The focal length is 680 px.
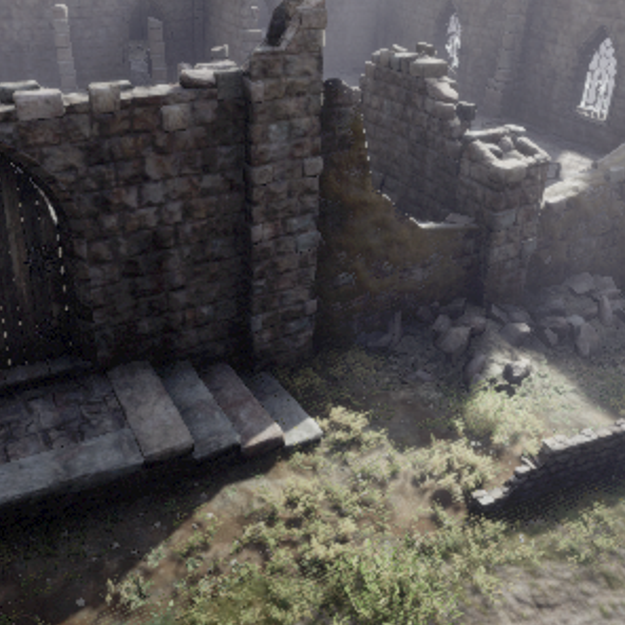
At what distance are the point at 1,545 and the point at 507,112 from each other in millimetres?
23164

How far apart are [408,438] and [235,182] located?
17.5ft

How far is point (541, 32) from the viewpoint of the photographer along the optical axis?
2384 centimetres

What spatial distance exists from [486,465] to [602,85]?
45.1 m

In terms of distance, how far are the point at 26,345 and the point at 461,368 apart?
8048 mm

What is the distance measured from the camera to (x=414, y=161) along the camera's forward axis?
1682cm

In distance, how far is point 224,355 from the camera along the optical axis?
1310 cm

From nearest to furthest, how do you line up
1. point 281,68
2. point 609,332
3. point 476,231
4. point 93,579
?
point 93,579 → point 281,68 → point 476,231 → point 609,332

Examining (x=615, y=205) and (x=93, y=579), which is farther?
(x=615, y=205)

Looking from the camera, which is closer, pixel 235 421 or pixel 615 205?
pixel 235 421

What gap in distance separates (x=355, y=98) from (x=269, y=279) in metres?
8.40

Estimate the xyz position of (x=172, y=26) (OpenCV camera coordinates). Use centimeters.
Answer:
(-612, -1257, 2812)

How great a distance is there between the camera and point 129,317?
1182cm

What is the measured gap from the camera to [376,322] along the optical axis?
1456cm

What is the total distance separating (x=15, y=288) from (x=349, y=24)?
85.4 ft

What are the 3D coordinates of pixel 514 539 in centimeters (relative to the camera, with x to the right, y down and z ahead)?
(292, 317, 1027)

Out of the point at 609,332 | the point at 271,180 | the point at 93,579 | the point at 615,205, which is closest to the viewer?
the point at 93,579

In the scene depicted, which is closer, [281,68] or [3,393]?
[281,68]

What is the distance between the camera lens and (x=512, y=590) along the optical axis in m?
9.47

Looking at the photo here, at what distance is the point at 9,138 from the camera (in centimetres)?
935

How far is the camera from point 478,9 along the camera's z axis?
26.3 m

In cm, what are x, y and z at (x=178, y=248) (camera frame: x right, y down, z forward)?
(-227, -117, 1156)

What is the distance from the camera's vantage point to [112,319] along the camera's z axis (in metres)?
11.7
